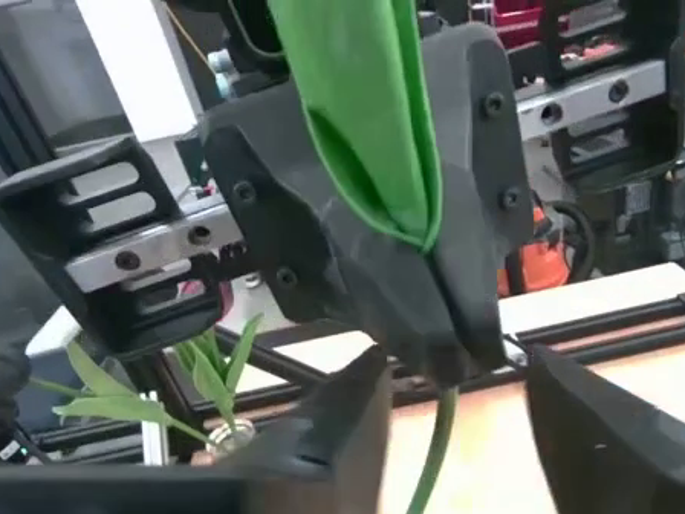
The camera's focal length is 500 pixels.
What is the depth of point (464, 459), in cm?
55.0
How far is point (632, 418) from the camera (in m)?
0.07
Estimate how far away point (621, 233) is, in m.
2.20
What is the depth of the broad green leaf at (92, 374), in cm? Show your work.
True size: about 4.8 cm
Opposite edges: (68, 353), (116, 395)
Size in the image = sqrt((116 - 68)^2 + (395 - 353)^2) = 64 px
Depth = focal length * true size / size in the image = 500 * 4.8 / 64 = 37.5 cm
